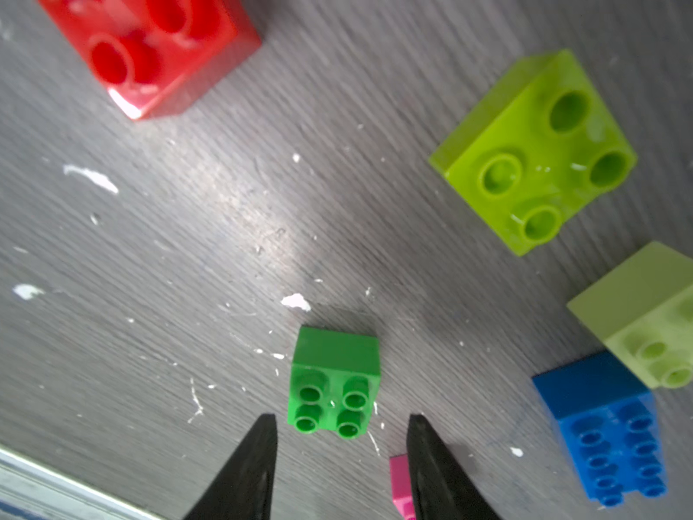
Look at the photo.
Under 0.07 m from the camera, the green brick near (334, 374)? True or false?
False
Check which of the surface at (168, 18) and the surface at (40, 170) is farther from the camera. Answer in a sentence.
In this photo, of the surface at (168, 18) and the surface at (40, 170), the more distant one is the surface at (40, 170).
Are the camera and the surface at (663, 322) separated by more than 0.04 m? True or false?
True
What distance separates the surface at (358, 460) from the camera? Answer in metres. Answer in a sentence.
Judging by eye, the surface at (358, 460) is 0.157 m from the camera.
